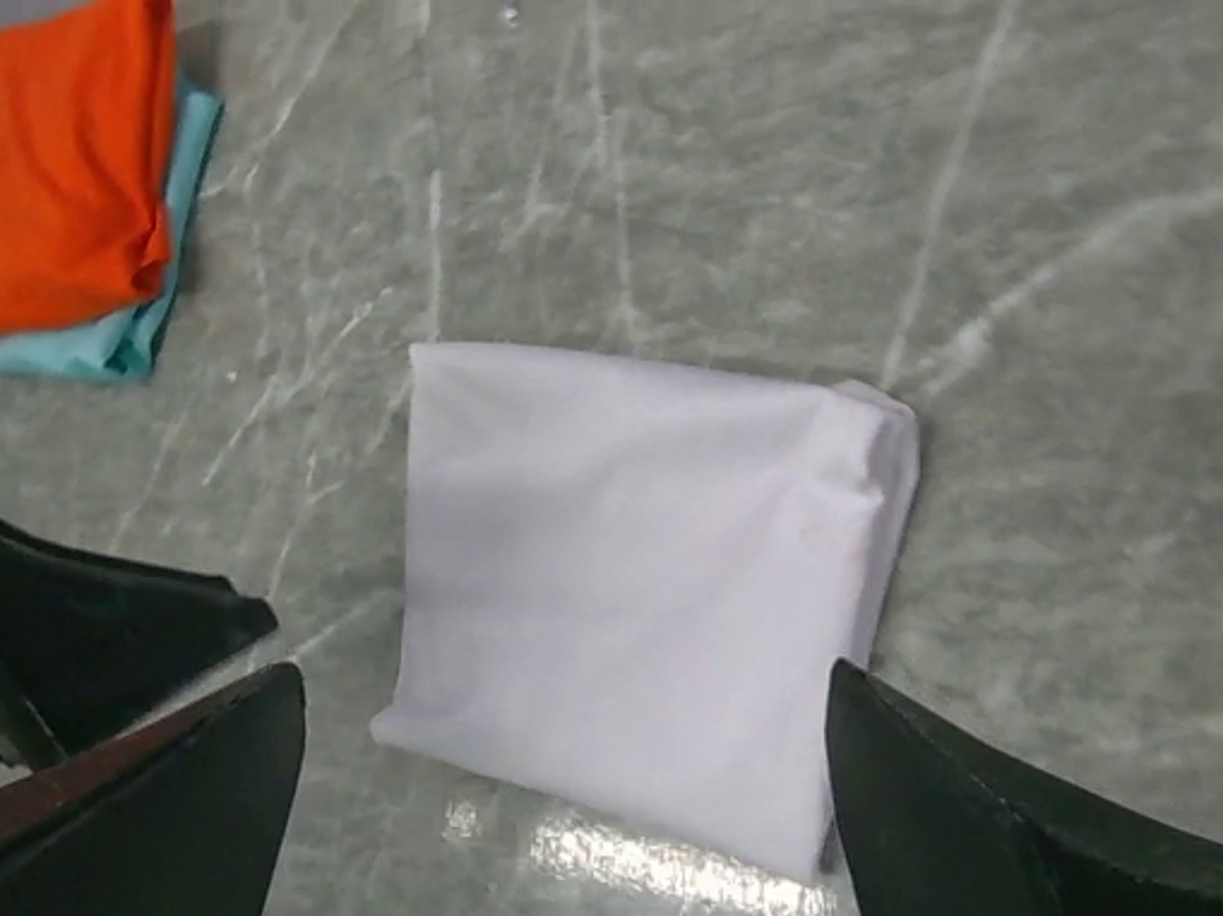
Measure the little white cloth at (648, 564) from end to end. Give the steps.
Physical size ~ 19.0 cm
Opposite edges: (622, 813), (670, 366)
Apparent size = sqrt((670 - 622)**2 + (813 - 366)**2) = 450 px
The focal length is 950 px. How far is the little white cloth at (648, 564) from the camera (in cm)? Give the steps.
Depth = focal length * physical size / apparent size = 950 * 19.0 / 450 = 40.1 cm
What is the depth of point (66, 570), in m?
0.289
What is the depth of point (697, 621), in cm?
39.0
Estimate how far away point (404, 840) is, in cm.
48.2
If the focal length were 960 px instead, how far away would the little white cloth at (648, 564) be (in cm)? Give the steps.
Depth = focal length * physical size / apparent size = 960 * 19.0 / 450 = 40.5 cm
